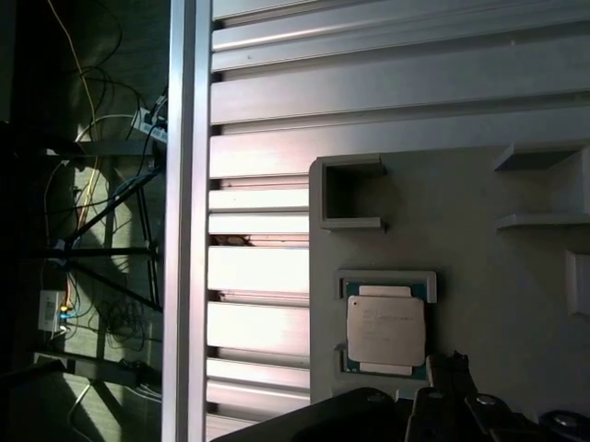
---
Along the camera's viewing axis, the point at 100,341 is 1.3 metres out.
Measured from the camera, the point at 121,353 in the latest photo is 1.3 metres away.
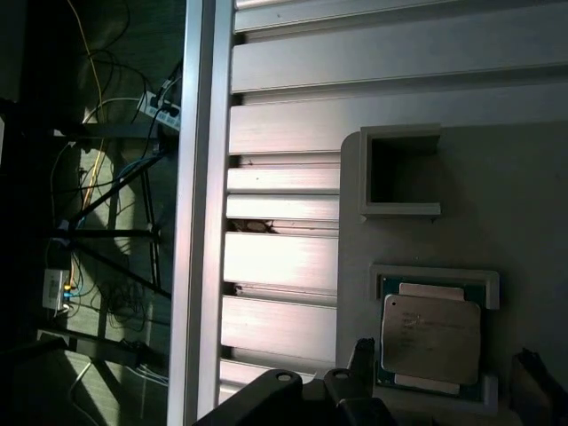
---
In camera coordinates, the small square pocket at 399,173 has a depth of 0.2 metres.
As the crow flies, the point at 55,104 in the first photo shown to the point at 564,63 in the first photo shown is 1.6 metres.
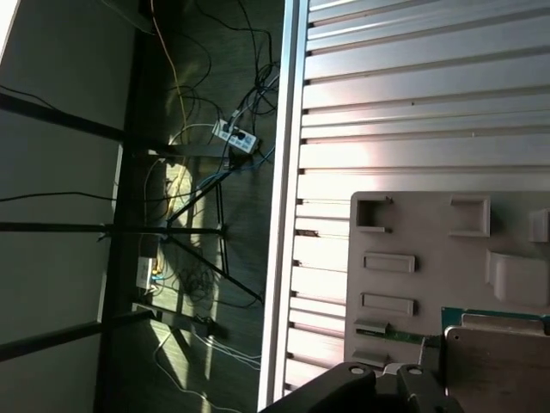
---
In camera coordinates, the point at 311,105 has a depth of 0.4 metres.
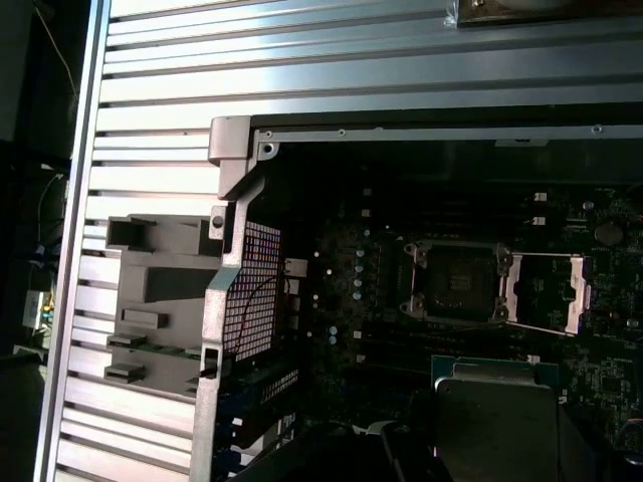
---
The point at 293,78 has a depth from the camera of 0.4 metres.
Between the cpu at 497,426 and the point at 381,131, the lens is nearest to the cpu at 497,426.
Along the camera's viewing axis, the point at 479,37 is 0.4 metres out.
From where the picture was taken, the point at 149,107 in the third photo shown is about 1.4 metres away.
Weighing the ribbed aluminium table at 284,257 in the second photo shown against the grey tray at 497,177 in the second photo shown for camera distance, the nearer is the grey tray.
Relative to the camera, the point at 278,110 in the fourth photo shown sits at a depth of 0.4 metres.
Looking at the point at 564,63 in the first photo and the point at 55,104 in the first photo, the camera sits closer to the point at 564,63 in the first photo.
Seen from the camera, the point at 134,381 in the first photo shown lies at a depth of 1.2 metres.
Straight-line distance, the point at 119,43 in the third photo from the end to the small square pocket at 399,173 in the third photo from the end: 1.3 metres.
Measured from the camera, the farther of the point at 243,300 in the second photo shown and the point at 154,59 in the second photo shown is the point at 154,59 in the second photo shown.
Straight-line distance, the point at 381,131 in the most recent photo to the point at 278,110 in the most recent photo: 0.2 metres.
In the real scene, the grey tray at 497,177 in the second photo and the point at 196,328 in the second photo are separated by 0.2 metres, point to point.
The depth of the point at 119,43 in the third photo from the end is 1.2 metres.
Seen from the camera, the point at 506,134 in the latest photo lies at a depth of 0.2 metres.
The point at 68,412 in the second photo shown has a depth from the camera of 1.2 metres.
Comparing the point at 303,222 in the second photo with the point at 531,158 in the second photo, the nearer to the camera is the point at 531,158 in the second photo.
